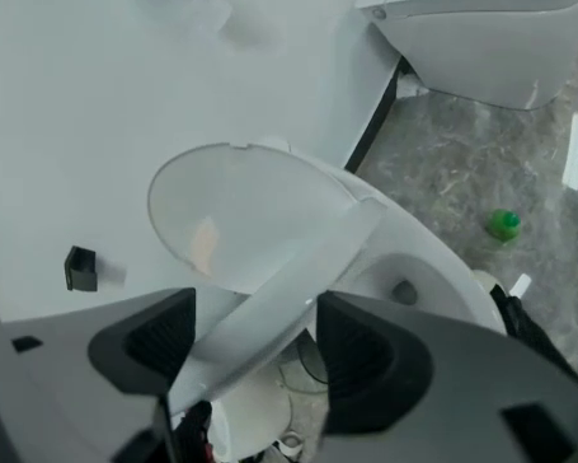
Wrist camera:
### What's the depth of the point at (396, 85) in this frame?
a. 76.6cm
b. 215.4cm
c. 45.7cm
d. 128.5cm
a. 76.6cm

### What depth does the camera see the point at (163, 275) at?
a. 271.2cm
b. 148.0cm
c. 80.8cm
c. 80.8cm

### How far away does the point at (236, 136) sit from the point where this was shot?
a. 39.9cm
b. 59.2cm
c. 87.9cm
b. 59.2cm

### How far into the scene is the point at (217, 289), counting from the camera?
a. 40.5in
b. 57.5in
a. 40.5in

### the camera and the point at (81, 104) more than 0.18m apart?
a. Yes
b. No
a. Yes

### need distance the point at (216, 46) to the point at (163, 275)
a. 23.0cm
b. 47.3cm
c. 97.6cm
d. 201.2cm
c. 97.6cm

